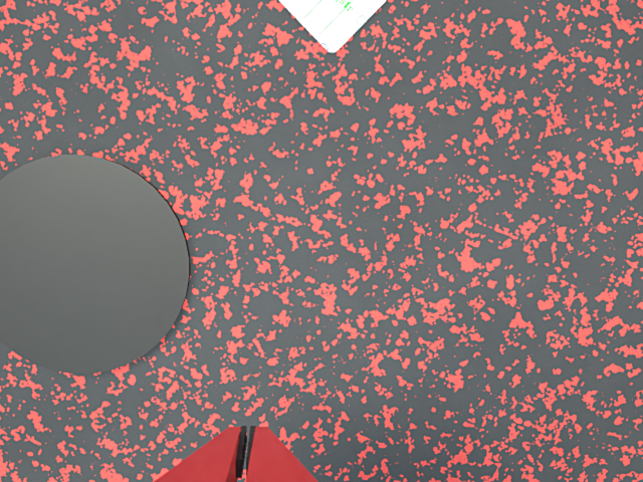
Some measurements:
Taking depth into account, the coaster at pixel (76, 263) and the point at (290, 302) are 9.6 cm apart.
A string stretched from the point at (582, 348) to the point at (146, 145) would measure 22.0 cm.
From where the picture was taken, the coaster at pixel (76, 263) is about 23.0 cm away.
The point at (448, 113) and the point at (230, 274) sit about 12.0 cm from each other.
The segment joining the point at (390, 202) and the point at (576, 453) has a length of 15.1 cm.
In camera coordinates, the point at (582, 348) has a depth of 26.0 cm.
